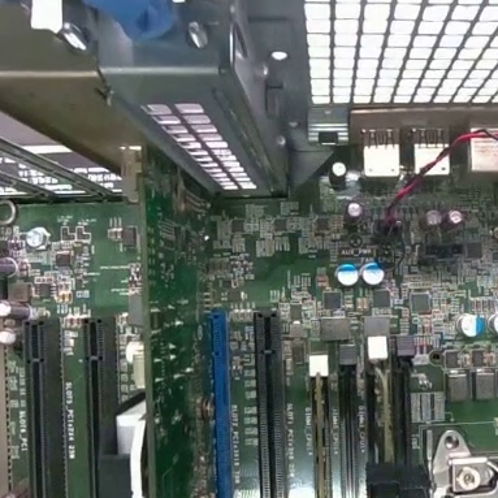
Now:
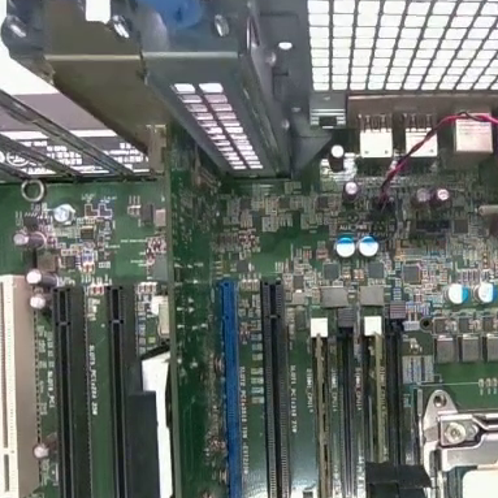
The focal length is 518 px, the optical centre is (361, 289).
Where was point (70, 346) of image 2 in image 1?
[44, 384]
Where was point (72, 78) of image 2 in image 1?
[20, 97]
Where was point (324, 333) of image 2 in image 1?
[324, 371]
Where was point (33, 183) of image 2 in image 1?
[3, 204]
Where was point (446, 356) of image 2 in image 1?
[458, 394]
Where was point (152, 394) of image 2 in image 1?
[126, 459]
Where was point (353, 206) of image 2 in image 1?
[355, 228]
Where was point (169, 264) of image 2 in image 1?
[145, 308]
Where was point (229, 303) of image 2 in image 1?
[219, 336]
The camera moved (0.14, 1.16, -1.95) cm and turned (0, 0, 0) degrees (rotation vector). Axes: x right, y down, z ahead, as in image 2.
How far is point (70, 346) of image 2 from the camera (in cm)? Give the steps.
In image 1: (44, 384)
Lens distortion: small
Without the rotation = (44, 384) rotated by (0, 0, 0) degrees = (44, 384)
Disparity in y = 384 - 346 = 38 px
Pixels from centre = 384 - 289 = 95 px
Depth = (focal length · move down - pixels from centre · move ahead) / disparity = (518 · 1.16 - 95 · (-1.95)) / 38 = (600.88 - (-185.25)) / 38 = 786.13 / 38 = 20.7 cm
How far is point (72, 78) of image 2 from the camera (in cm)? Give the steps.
In image 1: (20, 97)
Lens distortion: too large to triangulate
Depth by eye ≈ 11.2 cm
